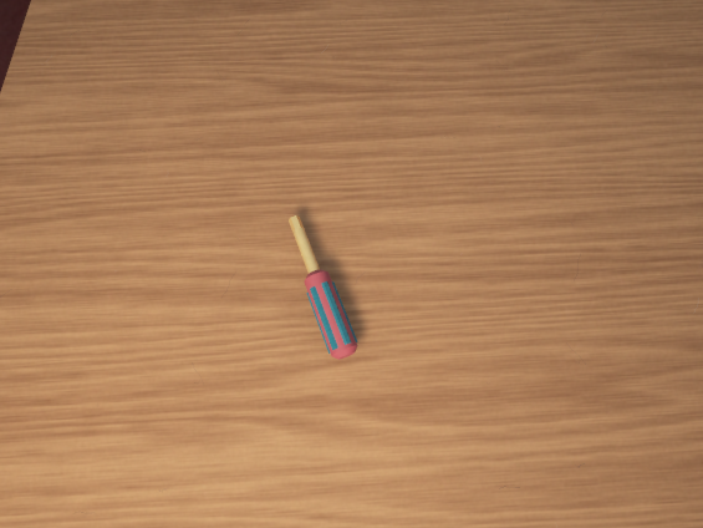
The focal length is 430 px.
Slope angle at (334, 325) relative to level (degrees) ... 7°
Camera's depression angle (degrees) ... 71°
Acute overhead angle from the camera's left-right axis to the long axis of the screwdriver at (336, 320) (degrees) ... 68°
